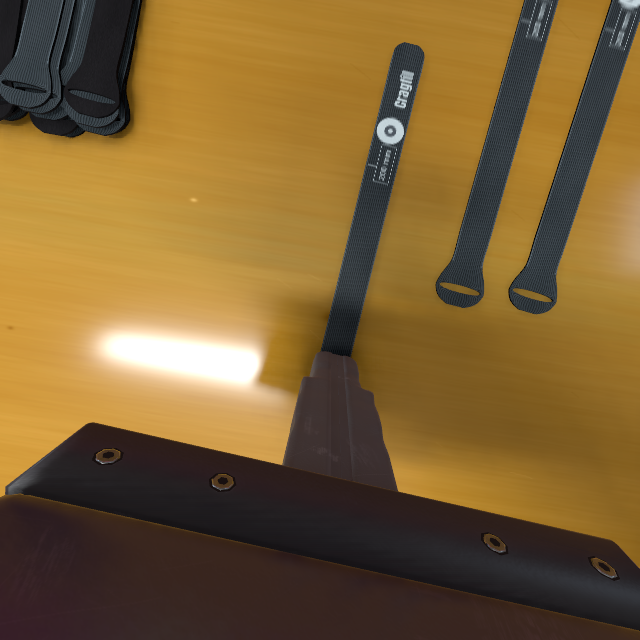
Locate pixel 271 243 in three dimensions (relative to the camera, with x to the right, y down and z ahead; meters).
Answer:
(-0.025, -0.039, 0.182)

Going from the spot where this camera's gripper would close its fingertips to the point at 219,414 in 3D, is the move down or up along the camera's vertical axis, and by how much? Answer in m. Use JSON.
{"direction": "down", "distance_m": 0.021}

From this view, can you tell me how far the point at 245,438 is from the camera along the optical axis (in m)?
0.189

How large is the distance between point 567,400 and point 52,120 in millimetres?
296

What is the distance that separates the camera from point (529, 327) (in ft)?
0.609

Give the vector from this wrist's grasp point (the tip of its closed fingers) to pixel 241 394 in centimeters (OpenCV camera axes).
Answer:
(-4.8, 1.1, 0.4)

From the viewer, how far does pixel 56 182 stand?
0.590ft

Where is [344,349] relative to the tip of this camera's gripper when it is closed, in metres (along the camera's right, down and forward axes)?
(0.007, -0.013, 0.001)

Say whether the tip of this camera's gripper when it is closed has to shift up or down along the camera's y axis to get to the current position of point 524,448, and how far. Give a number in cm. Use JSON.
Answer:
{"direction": "down", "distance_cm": 4.0}

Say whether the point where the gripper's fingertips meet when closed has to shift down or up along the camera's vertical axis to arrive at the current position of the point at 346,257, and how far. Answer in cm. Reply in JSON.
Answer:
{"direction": "up", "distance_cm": 6.1}

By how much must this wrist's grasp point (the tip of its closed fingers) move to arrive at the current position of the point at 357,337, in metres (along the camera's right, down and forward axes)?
(0.014, -0.020, 0.002)

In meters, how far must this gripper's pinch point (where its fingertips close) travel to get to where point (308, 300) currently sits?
0.041

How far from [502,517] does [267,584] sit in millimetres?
51

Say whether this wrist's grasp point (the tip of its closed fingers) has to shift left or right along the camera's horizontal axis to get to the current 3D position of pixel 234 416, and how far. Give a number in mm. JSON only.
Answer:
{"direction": "left", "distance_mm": 51}

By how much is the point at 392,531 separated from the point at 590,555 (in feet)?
0.131

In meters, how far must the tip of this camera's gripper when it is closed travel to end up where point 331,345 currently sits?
0.015

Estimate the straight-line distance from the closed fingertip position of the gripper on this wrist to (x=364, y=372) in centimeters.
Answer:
1.8

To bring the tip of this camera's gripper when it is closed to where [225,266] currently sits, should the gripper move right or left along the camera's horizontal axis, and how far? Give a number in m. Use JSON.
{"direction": "left", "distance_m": 0.055}

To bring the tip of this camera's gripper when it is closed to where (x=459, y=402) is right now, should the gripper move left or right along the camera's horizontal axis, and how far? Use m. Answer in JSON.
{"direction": "right", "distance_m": 0.068}

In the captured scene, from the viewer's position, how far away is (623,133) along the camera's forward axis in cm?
17.9
